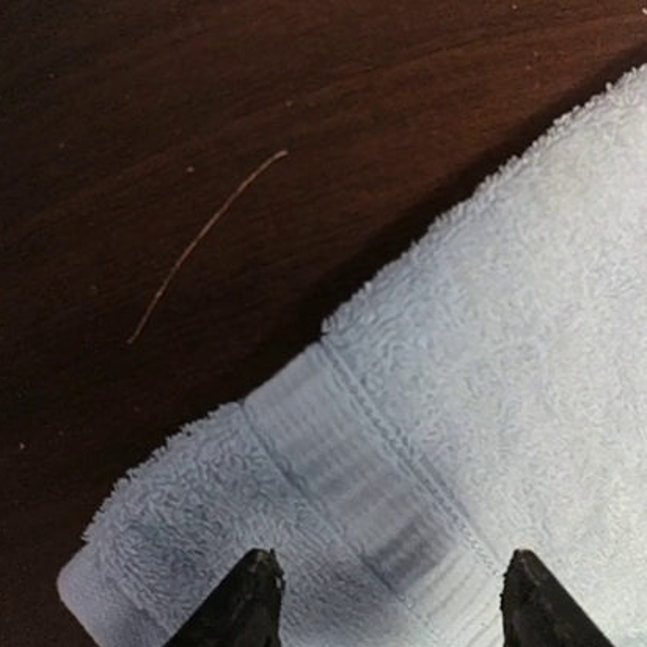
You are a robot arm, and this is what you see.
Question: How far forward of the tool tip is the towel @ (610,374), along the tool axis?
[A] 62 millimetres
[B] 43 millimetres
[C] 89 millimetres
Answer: B

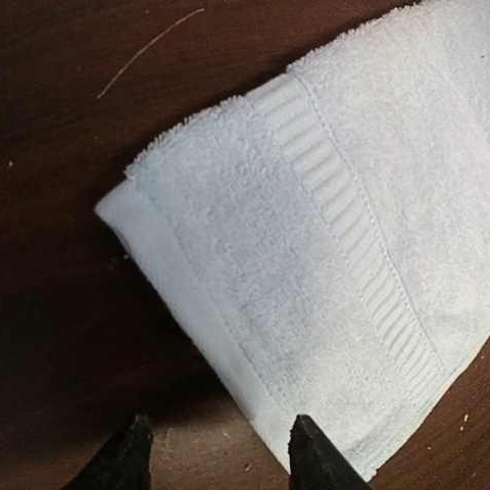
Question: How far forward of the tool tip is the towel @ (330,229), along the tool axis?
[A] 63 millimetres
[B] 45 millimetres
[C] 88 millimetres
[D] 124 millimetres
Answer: B

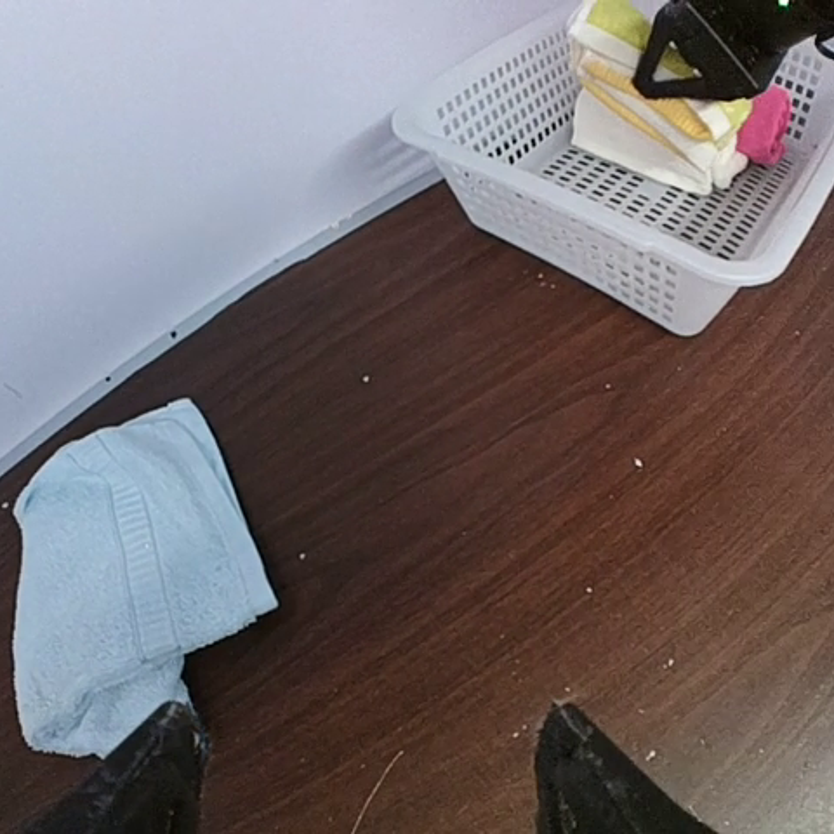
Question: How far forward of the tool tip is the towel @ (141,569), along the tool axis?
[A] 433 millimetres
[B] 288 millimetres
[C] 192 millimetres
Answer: C

